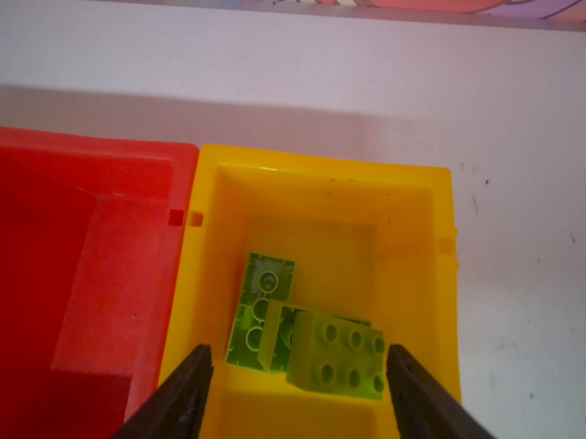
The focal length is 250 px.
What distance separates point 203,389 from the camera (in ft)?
0.29

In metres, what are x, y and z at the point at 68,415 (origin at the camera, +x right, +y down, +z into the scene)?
(-0.145, 0.118, 0.163)

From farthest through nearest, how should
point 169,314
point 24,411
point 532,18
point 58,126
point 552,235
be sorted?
point 532,18, point 58,126, point 552,235, point 24,411, point 169,314

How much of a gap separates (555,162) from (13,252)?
15.83 inches

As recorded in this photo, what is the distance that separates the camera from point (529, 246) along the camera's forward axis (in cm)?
18.4

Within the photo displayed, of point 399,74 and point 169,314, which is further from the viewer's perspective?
point 399,74

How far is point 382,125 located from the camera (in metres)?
0.21

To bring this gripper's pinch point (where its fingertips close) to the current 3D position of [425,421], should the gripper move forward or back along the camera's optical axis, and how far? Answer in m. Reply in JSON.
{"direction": "back", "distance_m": 0.025}

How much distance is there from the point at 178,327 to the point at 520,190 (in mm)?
258

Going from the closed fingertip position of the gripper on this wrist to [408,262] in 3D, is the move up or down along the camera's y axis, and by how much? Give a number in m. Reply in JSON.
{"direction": "up", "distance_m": 0.029}

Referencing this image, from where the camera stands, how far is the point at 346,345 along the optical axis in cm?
11.8

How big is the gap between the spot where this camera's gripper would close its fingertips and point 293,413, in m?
0.09

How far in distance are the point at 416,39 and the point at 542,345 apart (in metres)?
0.26

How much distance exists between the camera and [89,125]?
0.21 m

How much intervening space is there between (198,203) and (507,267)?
22.0cm

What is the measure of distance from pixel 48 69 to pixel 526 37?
1.455ft

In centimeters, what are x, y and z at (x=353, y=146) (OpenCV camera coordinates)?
(5.0, -5.7, 20.4)

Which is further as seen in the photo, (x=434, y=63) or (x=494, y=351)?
(x=434, y=63)

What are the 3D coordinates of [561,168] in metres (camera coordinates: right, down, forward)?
(0.224, -0.040, 0.199)

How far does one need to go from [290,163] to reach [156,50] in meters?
0.21

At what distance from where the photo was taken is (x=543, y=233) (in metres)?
0.19

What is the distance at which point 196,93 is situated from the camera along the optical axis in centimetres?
21.8

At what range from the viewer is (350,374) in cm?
11.6

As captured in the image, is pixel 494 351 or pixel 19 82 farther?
pixel 19 82

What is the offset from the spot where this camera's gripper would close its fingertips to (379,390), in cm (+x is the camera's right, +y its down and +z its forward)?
(3.9, 2.7, 2.3)

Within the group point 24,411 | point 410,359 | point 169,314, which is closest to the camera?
point 410,359

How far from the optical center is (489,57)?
224 millimetres
